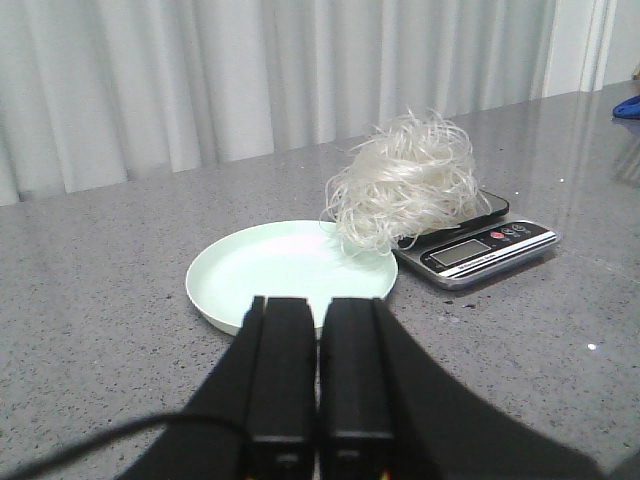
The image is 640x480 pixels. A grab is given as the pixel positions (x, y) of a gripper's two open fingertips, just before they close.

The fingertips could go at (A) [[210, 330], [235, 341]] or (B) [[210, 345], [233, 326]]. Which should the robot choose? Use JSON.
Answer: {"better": "B", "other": "too_narrow"}

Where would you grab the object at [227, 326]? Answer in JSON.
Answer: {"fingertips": [[193, 353], [236, 316]]}

